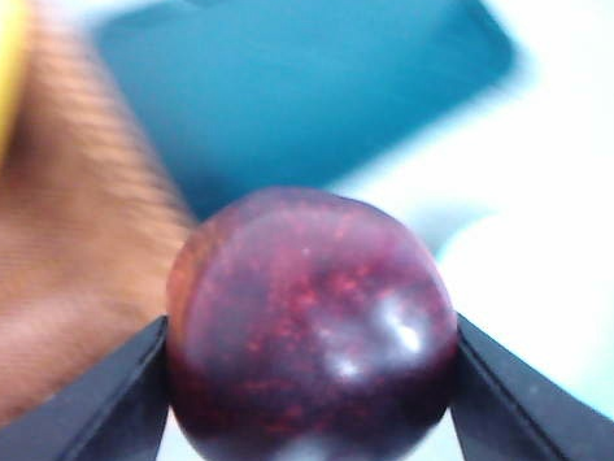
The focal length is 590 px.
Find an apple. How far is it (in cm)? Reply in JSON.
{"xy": [310, 346], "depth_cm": 9.3}
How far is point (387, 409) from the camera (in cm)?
9.5
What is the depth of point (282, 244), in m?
0.101
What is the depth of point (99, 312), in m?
0.288
